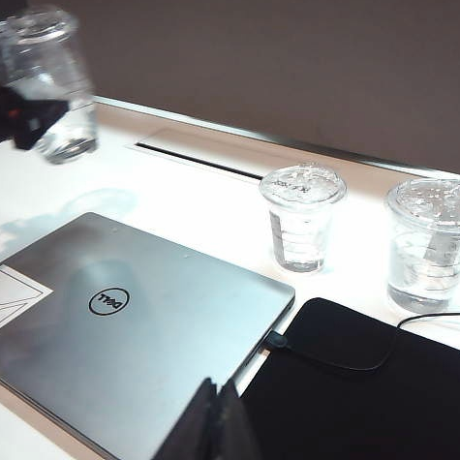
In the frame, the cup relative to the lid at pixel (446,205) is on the left.
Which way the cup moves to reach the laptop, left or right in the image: left.
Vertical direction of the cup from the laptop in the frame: up
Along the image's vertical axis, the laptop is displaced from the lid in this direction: down.
